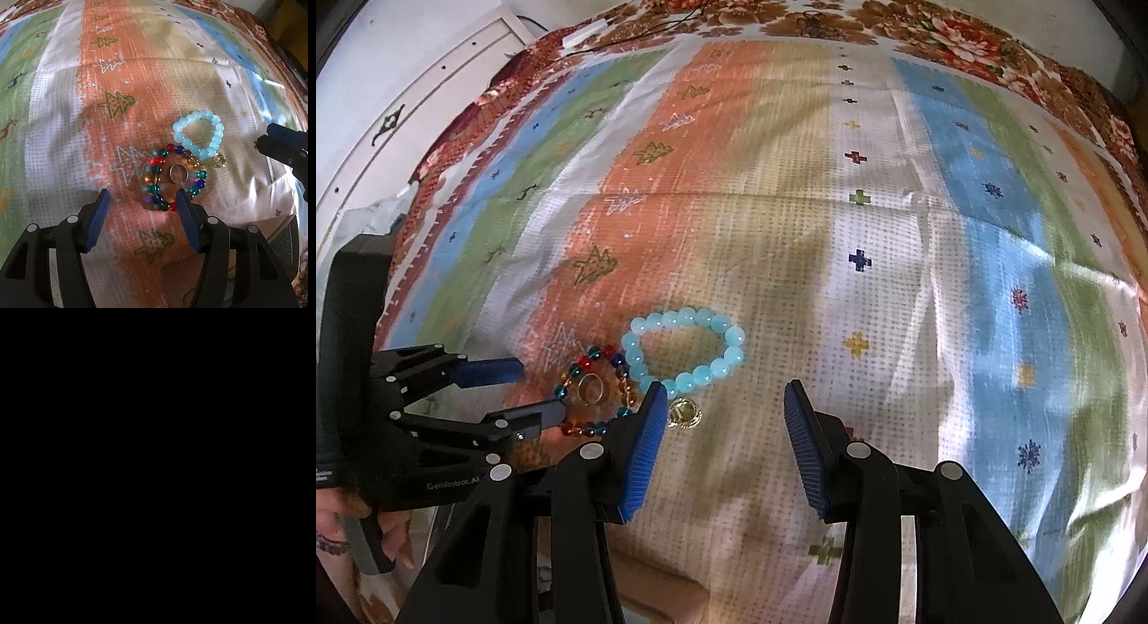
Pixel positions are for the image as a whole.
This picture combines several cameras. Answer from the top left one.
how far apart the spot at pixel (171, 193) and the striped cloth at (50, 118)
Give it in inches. 6in
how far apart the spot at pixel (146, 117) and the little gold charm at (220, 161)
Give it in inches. 4in
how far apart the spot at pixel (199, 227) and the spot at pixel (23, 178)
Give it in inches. 6in
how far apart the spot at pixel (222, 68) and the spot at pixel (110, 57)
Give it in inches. 8in
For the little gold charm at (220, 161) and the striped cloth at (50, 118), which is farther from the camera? the little gold charm
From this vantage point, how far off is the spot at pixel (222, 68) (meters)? 0.22m
